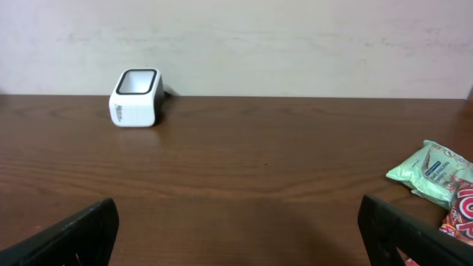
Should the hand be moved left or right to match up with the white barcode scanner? Hmm, left.
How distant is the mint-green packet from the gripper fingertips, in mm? roughly 362 millimetres
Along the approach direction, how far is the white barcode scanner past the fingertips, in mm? The white barcode scanner: 368 millimetres.
